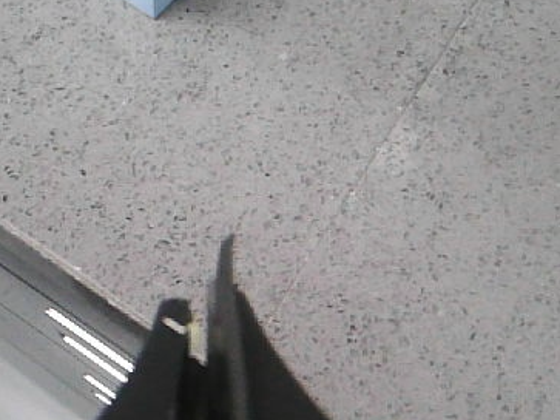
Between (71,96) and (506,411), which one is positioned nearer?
(506,411)

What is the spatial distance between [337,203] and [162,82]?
0.321 ft

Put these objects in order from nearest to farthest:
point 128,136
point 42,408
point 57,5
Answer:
point 128,136 → point 57,5 → point 42,408

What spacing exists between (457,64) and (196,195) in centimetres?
14.2

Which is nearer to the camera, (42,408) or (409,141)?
(409,141)

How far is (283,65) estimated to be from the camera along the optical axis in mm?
359

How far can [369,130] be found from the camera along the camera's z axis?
0.350m

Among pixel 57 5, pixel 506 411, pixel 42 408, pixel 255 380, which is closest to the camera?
pixel 255 380

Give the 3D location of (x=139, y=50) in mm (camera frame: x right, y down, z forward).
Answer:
(-67, -76, 354)

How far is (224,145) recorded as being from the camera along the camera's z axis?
1.112ft

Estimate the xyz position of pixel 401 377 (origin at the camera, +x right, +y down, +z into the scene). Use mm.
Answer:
(46, 64, 308)

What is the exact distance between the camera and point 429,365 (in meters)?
0.311

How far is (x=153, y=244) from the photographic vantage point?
316mm

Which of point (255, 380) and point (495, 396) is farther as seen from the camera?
point (495, 396)

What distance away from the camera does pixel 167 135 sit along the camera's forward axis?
1.107 feet

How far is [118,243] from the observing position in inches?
12.39

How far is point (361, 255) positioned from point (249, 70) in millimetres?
102

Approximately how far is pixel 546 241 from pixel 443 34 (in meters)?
0.110

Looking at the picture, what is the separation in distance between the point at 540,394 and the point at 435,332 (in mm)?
43

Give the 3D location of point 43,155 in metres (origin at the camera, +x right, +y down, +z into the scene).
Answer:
(-0.104, -0.024, 0.326)

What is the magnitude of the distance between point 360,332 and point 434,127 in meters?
0.103

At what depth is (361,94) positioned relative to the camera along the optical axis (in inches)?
14.07

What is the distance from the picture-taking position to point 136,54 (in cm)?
35.3
